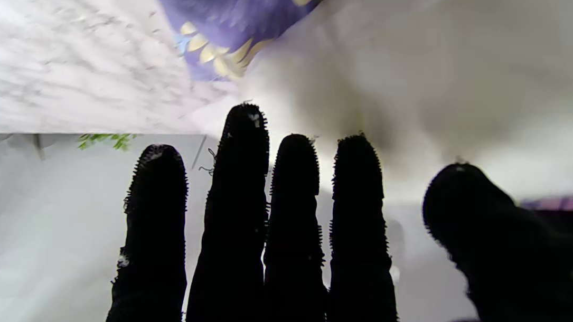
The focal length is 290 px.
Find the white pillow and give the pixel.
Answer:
(426, 67)

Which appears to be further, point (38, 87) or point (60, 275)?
point (60, 275)

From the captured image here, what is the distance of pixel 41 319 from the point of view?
54.2 centimetres

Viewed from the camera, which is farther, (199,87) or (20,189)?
(20,189)

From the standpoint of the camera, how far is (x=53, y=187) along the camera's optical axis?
0.571 m

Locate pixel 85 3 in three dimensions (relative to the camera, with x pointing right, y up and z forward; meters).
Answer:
(-0.117, 0.092, 0.162)

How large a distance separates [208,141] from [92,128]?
233 millimetres

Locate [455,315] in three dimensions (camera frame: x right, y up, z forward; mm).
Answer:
(427, -390, 740)

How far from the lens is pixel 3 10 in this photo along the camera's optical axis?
165 mm

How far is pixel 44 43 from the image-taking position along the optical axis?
0.669ft

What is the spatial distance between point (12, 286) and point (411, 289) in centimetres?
87.2

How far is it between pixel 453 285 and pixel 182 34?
85.8 cm

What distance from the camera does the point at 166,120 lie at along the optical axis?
1.419ft

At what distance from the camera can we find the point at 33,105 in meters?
0.351

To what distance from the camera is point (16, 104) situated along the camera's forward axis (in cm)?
34.0

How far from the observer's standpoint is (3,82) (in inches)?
10.74

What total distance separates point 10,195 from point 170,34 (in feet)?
1.996

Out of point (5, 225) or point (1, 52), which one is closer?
point (1, 52)
